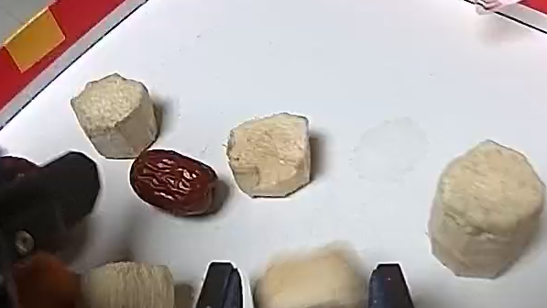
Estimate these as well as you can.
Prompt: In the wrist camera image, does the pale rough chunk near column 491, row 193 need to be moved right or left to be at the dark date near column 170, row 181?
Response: Left.

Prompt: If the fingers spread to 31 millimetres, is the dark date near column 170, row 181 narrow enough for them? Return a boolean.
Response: True

